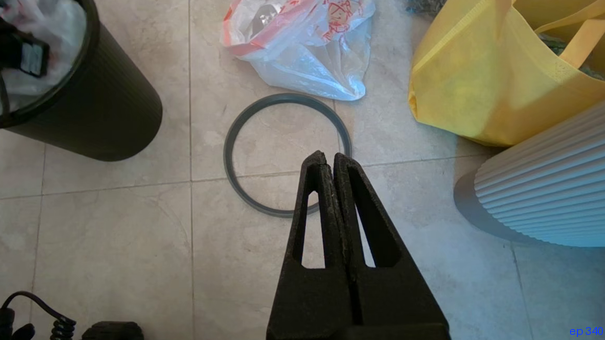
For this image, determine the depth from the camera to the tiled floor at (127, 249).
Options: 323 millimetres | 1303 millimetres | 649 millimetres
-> 649 millimetres
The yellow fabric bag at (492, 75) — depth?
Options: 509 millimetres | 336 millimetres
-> 509 millimetres
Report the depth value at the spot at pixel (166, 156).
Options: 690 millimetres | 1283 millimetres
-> 690 millimetres
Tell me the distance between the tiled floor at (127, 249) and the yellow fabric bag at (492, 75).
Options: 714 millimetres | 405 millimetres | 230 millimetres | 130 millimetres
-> 714 millimetres
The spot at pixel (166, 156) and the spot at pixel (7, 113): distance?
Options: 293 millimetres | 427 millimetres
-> 293 millimetres
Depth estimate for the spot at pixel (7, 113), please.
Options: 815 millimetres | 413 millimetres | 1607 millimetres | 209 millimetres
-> 413 millimetres
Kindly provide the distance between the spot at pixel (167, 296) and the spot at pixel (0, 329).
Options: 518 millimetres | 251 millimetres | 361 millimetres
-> 251 millimetres
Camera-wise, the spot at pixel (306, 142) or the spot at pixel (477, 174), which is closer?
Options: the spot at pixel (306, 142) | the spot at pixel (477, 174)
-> the spot at pixel (477, 174)
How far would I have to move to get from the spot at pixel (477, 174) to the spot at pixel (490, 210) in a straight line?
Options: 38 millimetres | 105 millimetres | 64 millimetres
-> 64 millimetres
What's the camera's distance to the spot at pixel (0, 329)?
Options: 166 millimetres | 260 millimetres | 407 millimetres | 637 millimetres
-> 407 millimetres
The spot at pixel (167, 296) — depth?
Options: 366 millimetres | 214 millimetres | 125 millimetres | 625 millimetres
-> 625 millimetres
